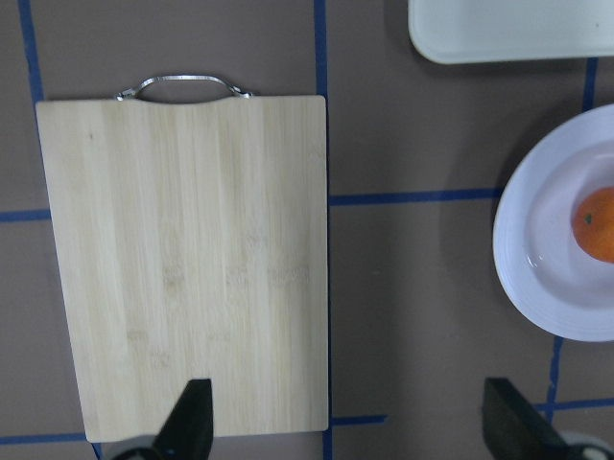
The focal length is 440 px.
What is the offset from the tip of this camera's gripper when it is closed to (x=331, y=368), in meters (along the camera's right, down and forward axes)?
(0.010, 0.081, 0.289)

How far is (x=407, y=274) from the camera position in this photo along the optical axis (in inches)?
16.97

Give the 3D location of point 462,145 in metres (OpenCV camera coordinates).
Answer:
(0.140, -0.079, 0.405)

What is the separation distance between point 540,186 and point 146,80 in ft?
1.16

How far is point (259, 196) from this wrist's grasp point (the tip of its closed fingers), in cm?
25.6

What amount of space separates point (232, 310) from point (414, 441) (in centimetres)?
24.6

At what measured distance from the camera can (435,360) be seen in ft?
1.49

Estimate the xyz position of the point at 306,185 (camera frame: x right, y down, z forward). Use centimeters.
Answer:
(-0.3, -4.1, 39.5)

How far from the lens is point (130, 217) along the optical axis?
1.288 feet

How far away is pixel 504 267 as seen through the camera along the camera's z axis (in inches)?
15.81

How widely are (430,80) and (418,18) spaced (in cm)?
5.2

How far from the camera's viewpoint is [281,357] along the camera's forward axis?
432 millimetres

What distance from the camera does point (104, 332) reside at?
16.39 inches

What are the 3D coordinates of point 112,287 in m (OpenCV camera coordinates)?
(-0.180, 0.051, 0.407)

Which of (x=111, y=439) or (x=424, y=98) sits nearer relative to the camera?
(x=424, y=98)

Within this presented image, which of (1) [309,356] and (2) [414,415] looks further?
(2) [414,415]

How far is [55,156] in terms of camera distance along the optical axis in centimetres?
37.9

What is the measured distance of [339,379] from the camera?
0.45 m

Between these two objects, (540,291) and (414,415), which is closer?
(540,291)

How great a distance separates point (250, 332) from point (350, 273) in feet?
0.36

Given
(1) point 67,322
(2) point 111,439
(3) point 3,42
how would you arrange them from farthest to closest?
1. (2) point 111,439
2. (1) point 67,322
3. (3) point 3,42

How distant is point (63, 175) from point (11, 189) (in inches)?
2.15

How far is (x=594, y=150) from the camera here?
1.286ft

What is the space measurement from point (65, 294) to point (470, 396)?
1.355 feet

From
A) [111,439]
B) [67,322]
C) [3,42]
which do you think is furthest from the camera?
[111,439]

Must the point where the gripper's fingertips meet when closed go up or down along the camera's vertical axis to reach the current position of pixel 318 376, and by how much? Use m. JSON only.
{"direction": "down", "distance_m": 0.085}

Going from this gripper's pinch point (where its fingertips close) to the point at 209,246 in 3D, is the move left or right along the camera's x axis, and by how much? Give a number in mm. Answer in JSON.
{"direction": "left", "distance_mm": 103}
